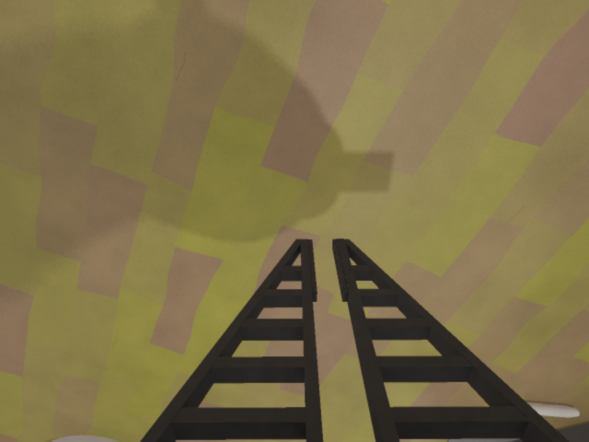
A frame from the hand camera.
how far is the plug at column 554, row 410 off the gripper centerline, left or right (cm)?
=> Right: 16.3 centimeters
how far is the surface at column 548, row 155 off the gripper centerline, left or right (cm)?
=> Right: 10.1 centimeters
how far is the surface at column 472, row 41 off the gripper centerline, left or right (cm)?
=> Right: 5.7 centimeters
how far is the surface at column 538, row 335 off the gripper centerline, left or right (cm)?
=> Right: 13.5 centimeters
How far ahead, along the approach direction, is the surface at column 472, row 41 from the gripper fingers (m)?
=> Around 0.035 meters
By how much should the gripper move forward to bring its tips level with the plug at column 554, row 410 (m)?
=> Around 0.031 meters
